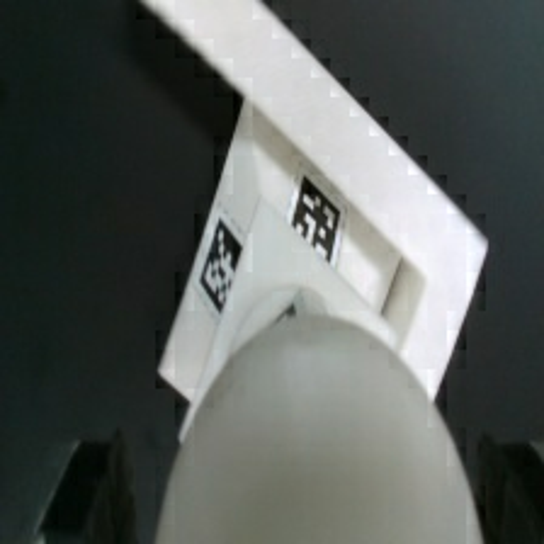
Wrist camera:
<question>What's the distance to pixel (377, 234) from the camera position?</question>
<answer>About 183 mm.</answer>
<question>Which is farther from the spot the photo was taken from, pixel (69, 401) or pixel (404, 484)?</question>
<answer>Pixel (69, 401).</answer>
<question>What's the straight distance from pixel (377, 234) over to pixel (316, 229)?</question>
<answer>About 30 mm.</answer>
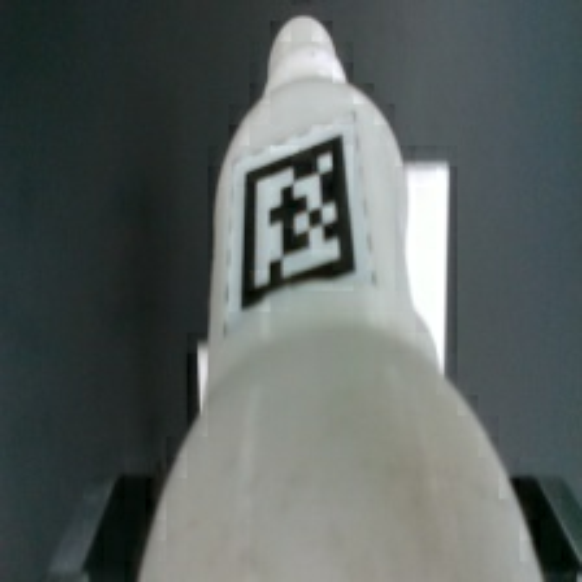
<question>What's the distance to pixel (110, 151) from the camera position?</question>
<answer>About 179 mm.</answer>
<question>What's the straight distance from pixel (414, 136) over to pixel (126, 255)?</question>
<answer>About 143 mm.</answer>
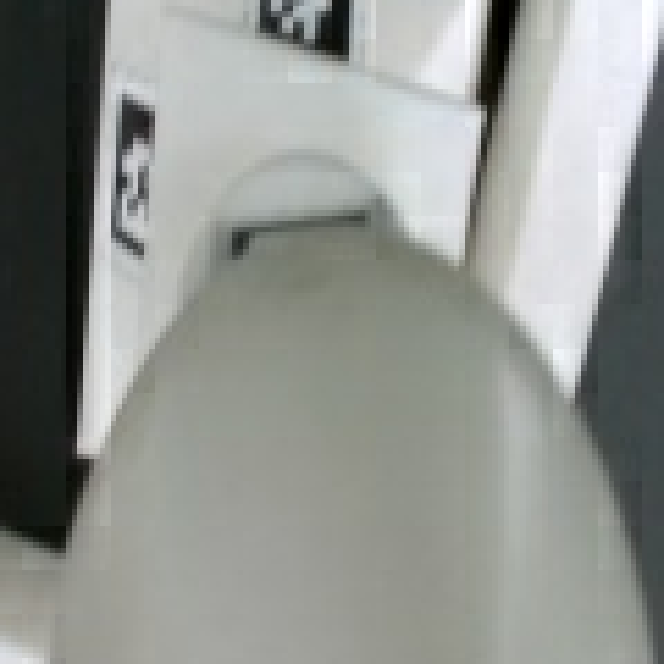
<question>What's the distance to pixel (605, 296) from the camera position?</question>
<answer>About 227 mm.</answer>
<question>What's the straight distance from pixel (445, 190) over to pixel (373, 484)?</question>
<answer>About 79 mm.</answer>
